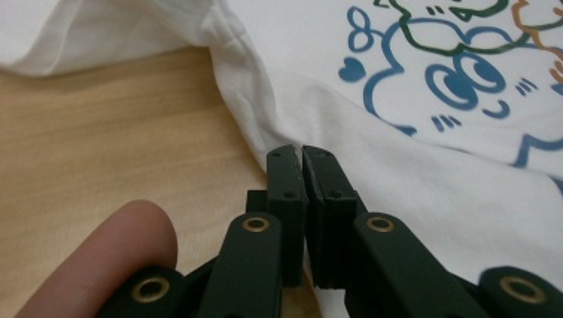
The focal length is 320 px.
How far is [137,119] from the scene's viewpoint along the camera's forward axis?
122mm

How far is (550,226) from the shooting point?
0.402 feet

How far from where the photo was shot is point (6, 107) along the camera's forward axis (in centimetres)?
11.7

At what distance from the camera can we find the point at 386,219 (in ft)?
0.234

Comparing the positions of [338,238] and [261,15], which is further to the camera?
[261,15]

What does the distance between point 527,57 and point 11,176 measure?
0.233 meters

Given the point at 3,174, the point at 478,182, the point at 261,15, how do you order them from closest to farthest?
the point at 3,174 < the point at 478,182 < the point at 261,15

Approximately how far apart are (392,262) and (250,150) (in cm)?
6.6

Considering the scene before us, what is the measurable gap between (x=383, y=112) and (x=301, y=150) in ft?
0.166

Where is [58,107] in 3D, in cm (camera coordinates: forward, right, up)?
(12.0, -8.6, 2.0)

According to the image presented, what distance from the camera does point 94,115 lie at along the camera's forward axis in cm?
12.1

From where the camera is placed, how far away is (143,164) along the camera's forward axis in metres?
0.114

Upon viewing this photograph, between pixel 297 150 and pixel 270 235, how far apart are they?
4.8 centimetres

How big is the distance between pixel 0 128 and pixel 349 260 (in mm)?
129

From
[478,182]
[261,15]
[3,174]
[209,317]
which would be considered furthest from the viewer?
[261,15]

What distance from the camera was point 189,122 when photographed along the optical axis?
125 millimetres

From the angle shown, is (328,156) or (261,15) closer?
(328,156)

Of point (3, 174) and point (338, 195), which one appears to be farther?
point (3, 174)

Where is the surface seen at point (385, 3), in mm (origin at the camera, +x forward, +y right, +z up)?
(174, 56, 84)

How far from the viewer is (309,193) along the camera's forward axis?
0.279ft

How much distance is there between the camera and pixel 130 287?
54mm

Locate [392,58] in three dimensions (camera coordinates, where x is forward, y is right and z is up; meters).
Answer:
(0.155, 0.053, 0.048)

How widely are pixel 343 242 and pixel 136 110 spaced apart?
0.094 metres
